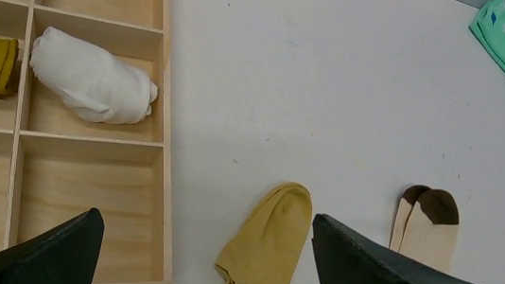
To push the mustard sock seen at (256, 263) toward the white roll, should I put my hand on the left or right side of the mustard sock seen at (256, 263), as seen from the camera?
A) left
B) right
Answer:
B
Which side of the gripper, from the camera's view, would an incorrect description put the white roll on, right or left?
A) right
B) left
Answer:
A
